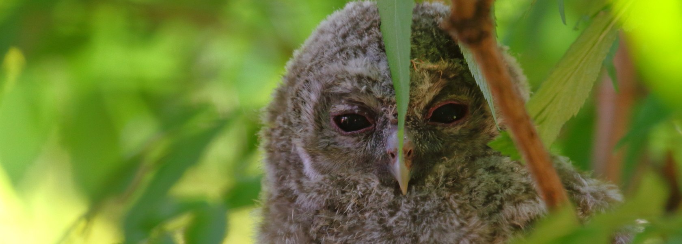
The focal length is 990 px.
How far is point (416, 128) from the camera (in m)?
0.47
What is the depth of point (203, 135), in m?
0.52
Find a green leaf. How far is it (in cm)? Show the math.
Pixel: (571, 78)
Endpoints: (539, 134), (611, 16)
Apparent size = sqrt((611 - 539)**2 + (134 - 16)**2) = 138 px
Real size ~ 5.2 cm
Depth = focal length * real size / apparent size = 990 * 5.2 / 138 = 37.3 cm
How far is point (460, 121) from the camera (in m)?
0.48
